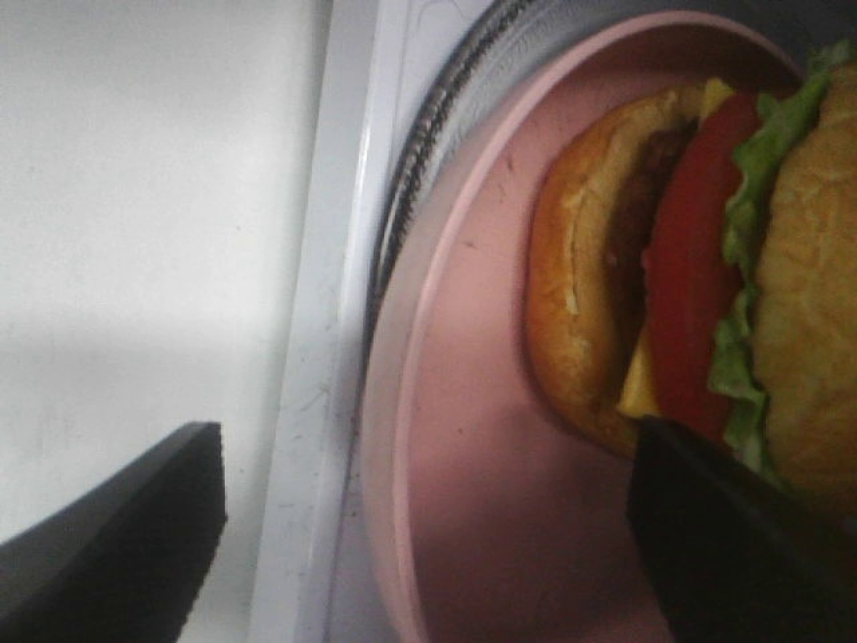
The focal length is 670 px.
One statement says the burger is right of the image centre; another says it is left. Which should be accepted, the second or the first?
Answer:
the first
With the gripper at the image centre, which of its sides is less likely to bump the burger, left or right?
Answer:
left
